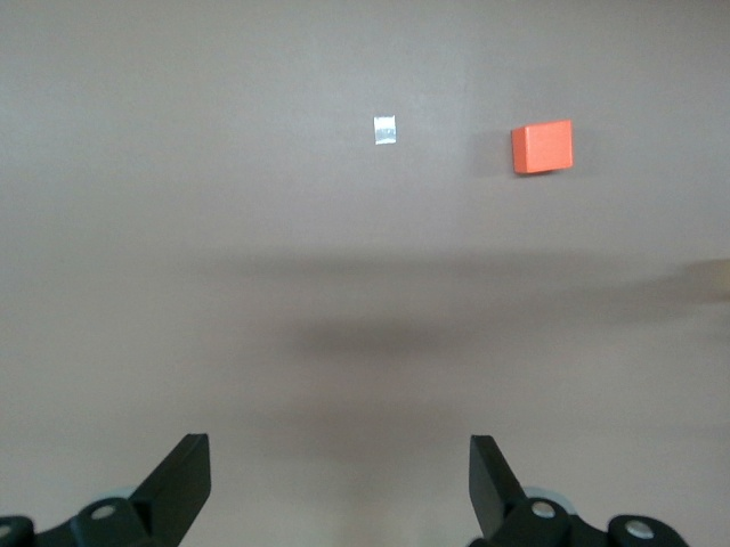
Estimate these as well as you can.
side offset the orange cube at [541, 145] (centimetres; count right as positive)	20
